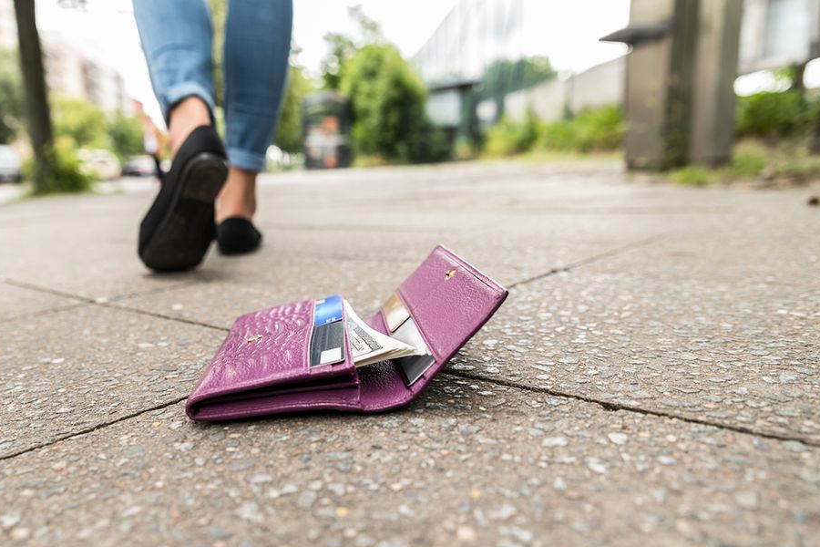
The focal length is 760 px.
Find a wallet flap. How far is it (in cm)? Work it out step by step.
Position in the image: (436, 322)
Edges: (366, 410), (473, 268)
Span in pixels = sqrt((473 - 366)^2 + (410 - 268)^2) = 178 px
Physical span ≈ 9.0 cm
Distance = focal length * physical span / span in pixels = 760 * 9.0 / 178 = 38.4 cm
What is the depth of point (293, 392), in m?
0.36
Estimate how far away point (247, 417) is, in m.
0.36
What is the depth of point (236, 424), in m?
0.36
